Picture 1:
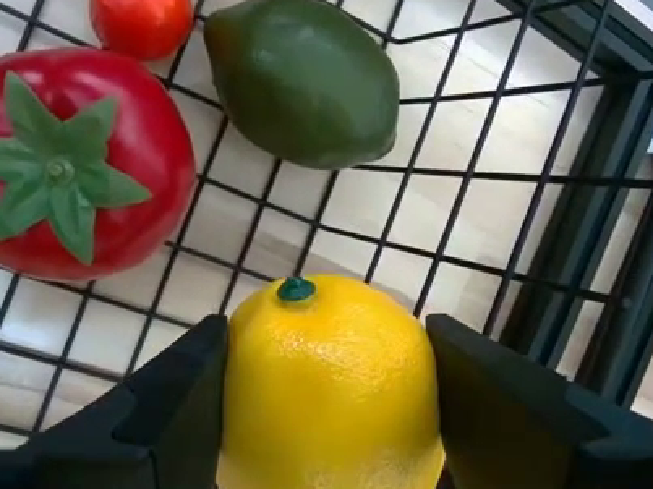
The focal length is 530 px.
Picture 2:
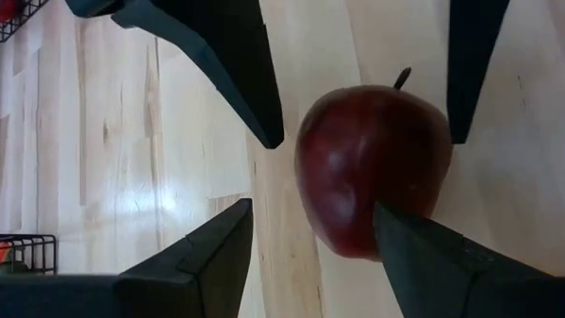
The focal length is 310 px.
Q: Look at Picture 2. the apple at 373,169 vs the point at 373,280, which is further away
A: Between the apple at 373,169 and the point at 373,280, the object deeper in the scene is the point at 373,280.
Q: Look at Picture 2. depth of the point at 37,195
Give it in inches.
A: The depth of the point at 37,195 is 14.5 inches.
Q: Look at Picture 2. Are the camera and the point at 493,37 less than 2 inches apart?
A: No.
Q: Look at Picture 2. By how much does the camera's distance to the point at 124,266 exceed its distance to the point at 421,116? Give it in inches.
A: The point at 124,266 is more remote from the camera than the point at 421,116 by 6.2 inches.
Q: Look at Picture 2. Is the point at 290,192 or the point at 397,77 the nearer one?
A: Comparing how far the point at 290,192 and the point at 397,77 are from the camera, the nearer is the point at 397,77.
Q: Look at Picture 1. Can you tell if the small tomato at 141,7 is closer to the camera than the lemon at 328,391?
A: No.
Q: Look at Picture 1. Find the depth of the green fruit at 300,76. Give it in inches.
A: The camera depth at the green fruit at 300,76 is 6.5 inches.
